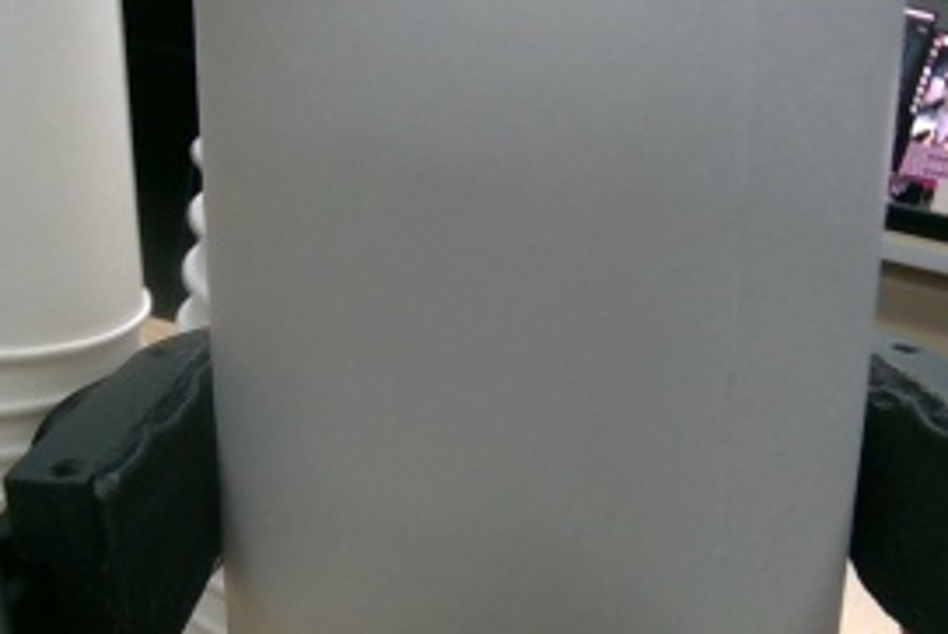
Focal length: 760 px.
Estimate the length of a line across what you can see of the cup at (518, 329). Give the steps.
Actual size: about 6.1 cm
Edge pixels: (215, 329), (869, 329)
Size in pixels = 869 - 215 = 654 px
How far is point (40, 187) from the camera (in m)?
0.186
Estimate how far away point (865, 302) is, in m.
0.068
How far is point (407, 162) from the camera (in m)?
0.058
